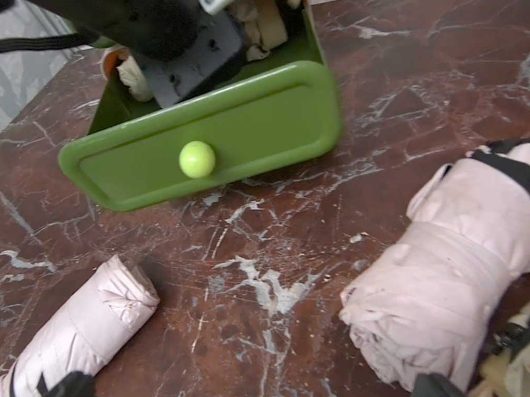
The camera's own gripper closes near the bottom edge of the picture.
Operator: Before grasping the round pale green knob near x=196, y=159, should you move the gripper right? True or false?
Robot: false
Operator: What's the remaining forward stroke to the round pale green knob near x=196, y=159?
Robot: 15.2 centimeters
